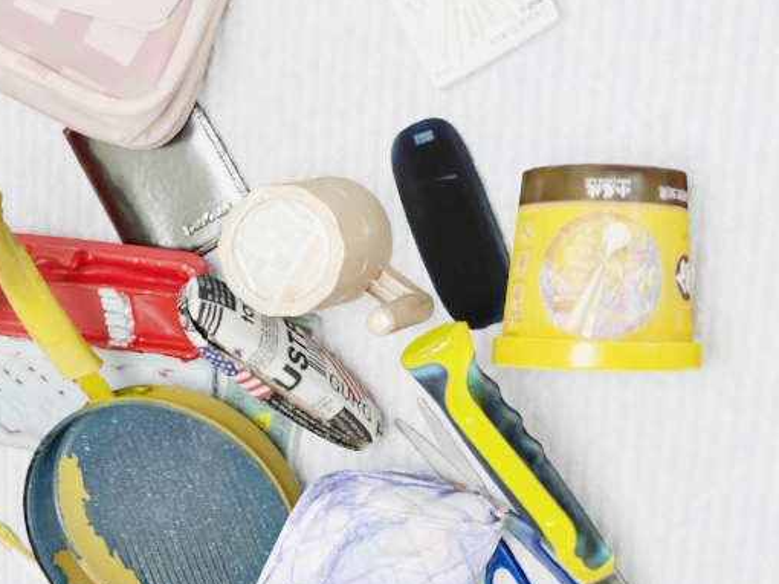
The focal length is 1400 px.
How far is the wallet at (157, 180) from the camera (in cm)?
93.3
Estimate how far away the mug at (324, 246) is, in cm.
86.0
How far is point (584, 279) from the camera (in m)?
0.750
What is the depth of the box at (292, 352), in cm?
86.7
